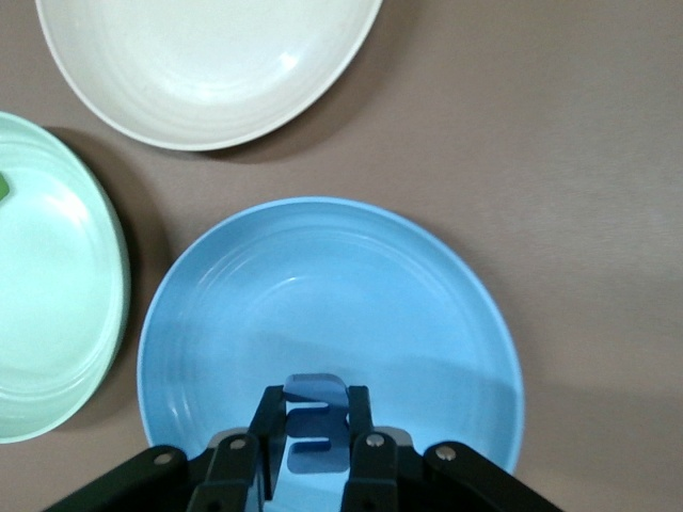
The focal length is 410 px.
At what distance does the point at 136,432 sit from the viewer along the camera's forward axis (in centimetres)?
26.1

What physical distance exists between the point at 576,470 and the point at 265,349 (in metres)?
0.174

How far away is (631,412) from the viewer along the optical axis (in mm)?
201

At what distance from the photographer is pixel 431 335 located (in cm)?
21.2

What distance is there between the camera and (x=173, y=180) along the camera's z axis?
0.808ft

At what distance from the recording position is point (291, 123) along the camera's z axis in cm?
22.9

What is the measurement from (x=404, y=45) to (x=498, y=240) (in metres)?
0.112

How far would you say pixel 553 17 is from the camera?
0.199m

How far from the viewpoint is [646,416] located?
200 mm

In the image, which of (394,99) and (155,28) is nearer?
(394,99)

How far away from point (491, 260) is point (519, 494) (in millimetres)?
134

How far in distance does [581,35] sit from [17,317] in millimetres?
369

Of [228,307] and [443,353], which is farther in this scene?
[228,307]

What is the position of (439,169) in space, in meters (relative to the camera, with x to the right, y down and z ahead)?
(0.049, -0.046, 0.214)

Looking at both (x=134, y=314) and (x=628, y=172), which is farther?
(x=134, y=314)

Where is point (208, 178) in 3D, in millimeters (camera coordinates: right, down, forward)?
(-79, -46, 241)

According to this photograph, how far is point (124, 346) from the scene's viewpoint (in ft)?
0.848

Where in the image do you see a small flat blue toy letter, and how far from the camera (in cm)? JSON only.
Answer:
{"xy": [315, 426], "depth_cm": 13.8}
